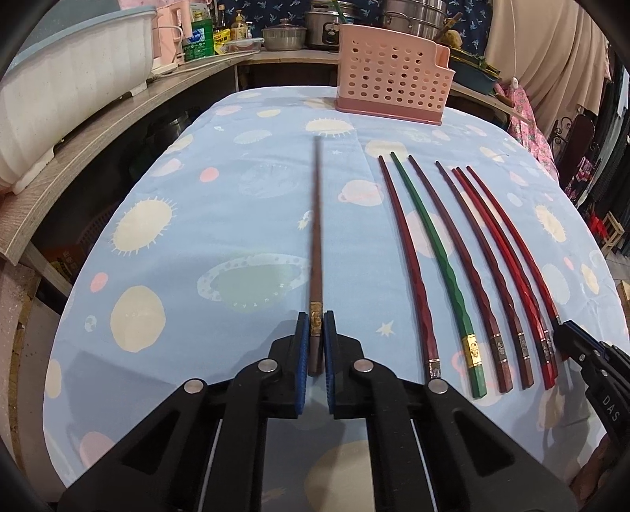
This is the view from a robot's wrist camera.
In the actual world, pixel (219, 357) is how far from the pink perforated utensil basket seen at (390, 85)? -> Approx. 38.6 centimetres
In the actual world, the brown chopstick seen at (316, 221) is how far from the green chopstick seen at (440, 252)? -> Approx. 9.4 centimetres
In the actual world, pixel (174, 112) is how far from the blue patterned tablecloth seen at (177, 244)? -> Approx. 56.3 centimetres
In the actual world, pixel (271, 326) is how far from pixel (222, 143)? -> Approx. 22.3 centimetres
